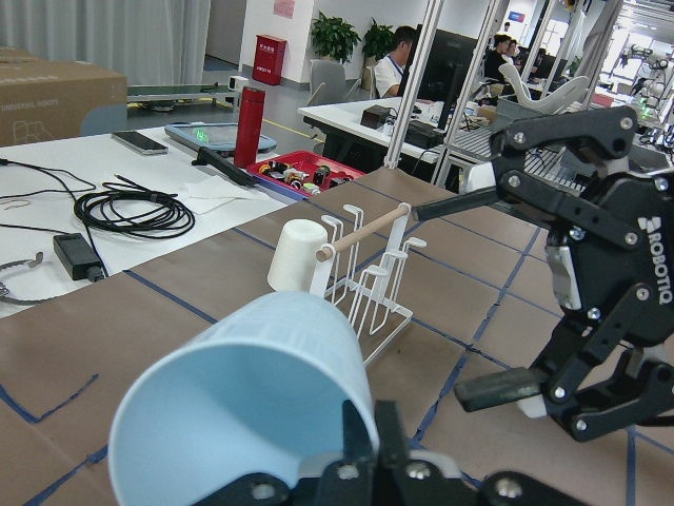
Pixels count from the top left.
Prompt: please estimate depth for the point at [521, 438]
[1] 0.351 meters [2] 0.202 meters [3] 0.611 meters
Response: 3

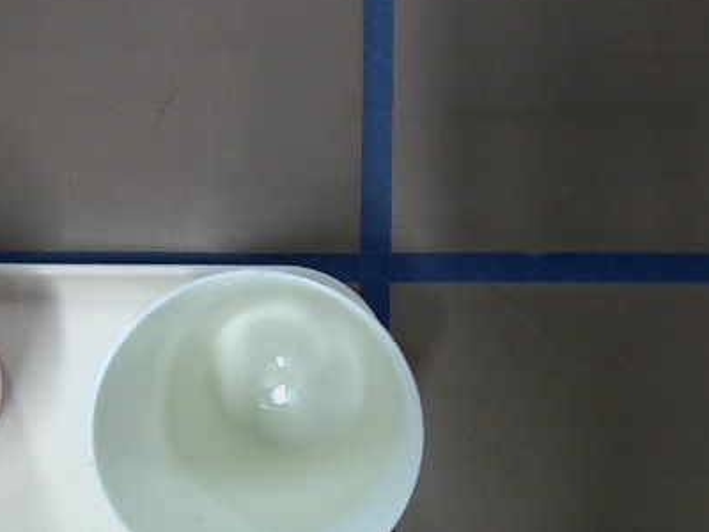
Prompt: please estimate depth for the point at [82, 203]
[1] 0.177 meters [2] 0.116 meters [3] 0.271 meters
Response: 3

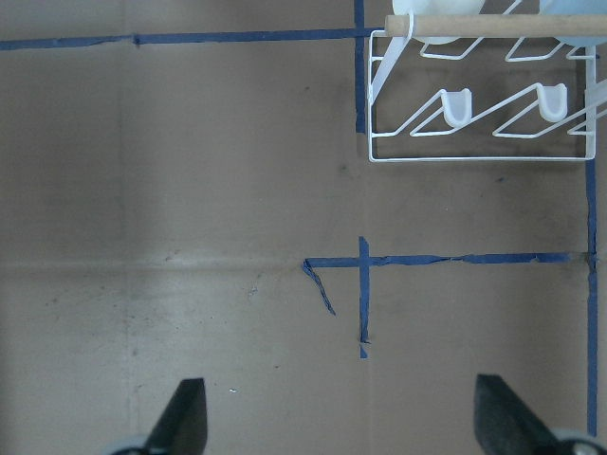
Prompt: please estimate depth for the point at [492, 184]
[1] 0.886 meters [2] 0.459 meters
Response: 2

